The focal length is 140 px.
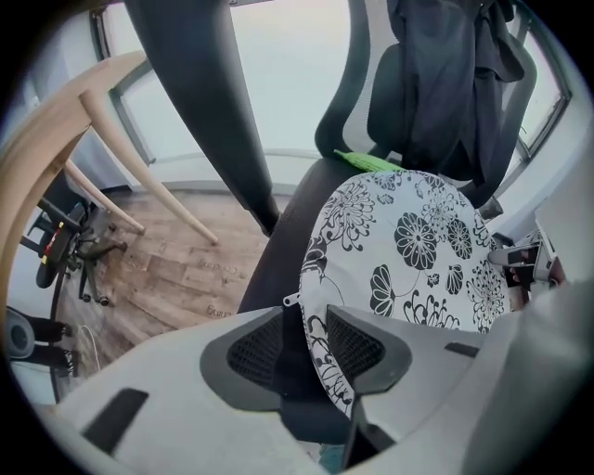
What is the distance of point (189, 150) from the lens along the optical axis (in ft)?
2.803

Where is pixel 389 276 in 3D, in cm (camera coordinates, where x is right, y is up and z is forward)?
(10.1, -4.4, 14.5)

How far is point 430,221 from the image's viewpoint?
19.2 cm

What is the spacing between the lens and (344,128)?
236 mm

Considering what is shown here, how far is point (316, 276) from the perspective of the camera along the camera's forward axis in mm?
129

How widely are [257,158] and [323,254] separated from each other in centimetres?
11.6

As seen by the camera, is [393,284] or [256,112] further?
[256,112]

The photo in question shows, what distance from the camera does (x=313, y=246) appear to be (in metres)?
0.146

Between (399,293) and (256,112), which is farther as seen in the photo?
(256,112)

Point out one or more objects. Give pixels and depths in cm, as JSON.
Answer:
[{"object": "cushion", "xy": [419, 250], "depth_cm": 16.6}]

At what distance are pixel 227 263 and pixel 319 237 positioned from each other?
0.597m

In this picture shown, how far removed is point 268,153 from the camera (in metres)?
0.854

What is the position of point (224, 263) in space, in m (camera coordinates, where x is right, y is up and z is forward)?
(-0.363, -0.117, 0.608)

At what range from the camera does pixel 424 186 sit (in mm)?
207

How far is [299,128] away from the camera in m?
0.730

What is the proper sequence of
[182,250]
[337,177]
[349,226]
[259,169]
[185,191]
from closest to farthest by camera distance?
[259,169], [349,226], [337,177], [182,250], [185,191]

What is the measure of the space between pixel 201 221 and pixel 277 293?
836mm

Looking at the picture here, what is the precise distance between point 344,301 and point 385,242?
0.309 ft
